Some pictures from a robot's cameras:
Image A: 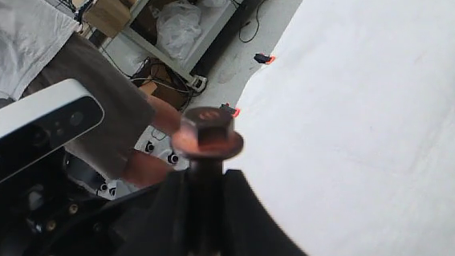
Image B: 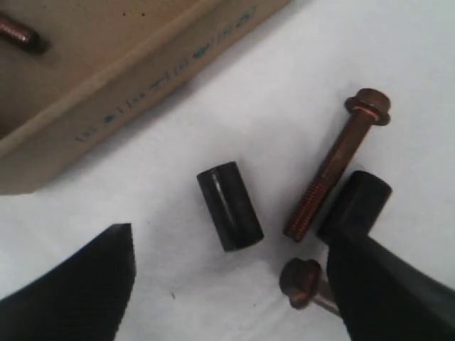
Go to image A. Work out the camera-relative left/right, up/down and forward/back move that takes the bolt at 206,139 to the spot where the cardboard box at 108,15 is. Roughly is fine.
52 centimeters left, 36 centimeters up and 207 centimeters forward

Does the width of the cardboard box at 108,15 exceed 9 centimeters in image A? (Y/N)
Y

